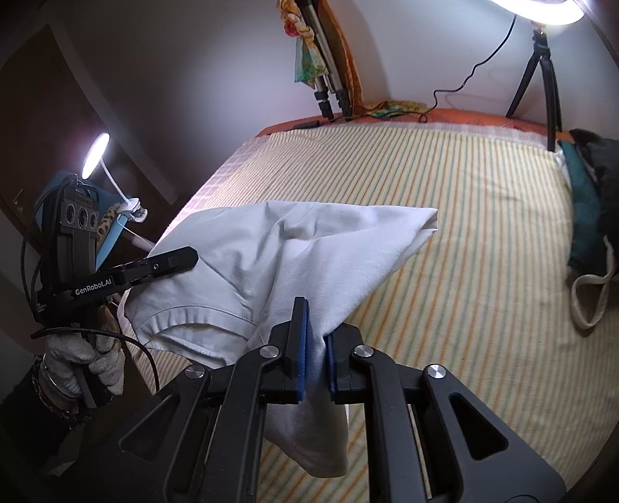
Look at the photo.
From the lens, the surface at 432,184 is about 0.252 m away.
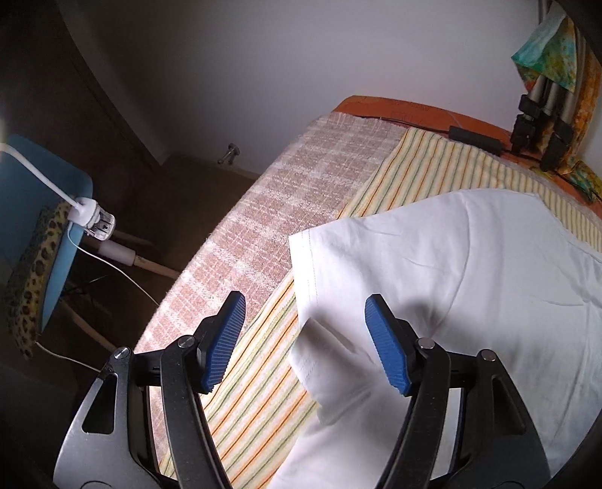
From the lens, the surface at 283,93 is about 0.406 m away.
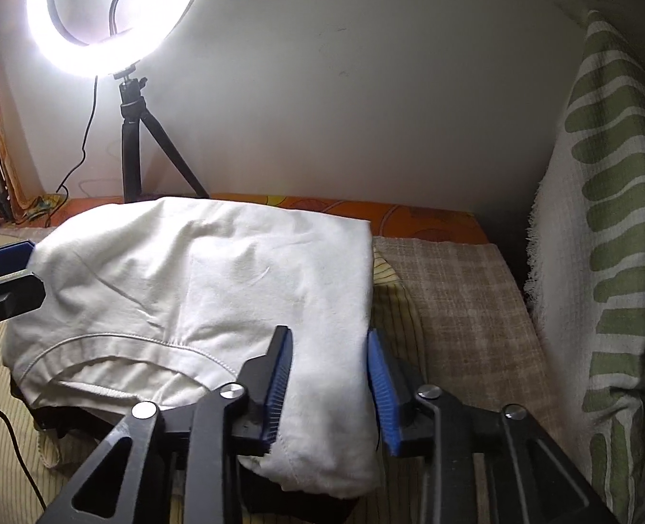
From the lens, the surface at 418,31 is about 0.239 m away.
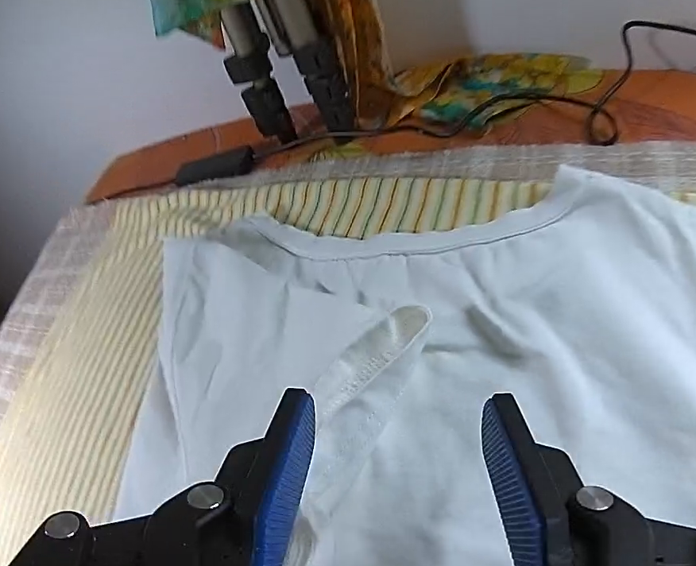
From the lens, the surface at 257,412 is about 0.201 m away.
